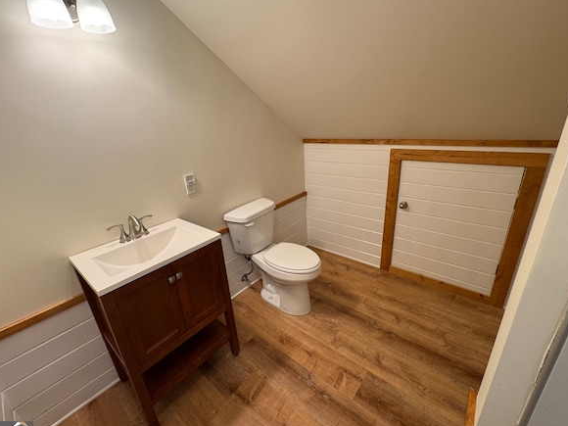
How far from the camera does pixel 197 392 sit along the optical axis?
4.66ft

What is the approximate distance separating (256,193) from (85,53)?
1293 millimetres

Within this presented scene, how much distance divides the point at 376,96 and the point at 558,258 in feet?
4.53

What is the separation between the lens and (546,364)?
1.46 feet

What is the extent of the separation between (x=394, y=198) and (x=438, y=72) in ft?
3.36

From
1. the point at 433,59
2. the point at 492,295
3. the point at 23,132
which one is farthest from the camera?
the point at 492,295

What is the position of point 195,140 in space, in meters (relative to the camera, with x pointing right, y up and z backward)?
(-0.55, 0.45, -1.57)

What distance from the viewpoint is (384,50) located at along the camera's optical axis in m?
1.21

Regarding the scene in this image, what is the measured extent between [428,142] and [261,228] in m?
1.33

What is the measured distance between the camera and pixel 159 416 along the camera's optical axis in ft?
4.32

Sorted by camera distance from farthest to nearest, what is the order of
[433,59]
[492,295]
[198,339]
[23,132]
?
[492,295], [198,339], [433,59], [23,132]

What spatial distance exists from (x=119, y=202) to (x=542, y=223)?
1.56m

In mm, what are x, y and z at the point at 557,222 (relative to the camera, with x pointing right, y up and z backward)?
(400, -14, -389)

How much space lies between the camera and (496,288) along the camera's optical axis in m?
1.86

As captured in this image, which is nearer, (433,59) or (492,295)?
(433,59)

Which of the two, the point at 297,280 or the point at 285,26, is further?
the point at 297,280

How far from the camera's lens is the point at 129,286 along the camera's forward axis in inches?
40.8

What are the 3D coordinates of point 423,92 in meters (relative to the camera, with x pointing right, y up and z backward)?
(0.75, 0.65, -1.40)

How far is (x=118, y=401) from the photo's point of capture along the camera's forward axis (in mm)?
1386

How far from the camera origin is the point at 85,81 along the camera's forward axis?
110 centimetres

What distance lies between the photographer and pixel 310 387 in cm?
142

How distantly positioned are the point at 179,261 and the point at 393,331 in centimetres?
146

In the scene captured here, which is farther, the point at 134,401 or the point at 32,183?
the point at 134,401
